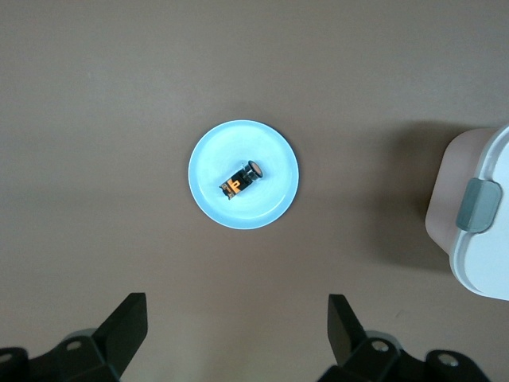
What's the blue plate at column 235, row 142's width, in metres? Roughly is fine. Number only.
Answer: 0.19
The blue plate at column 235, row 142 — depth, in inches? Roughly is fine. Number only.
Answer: 20
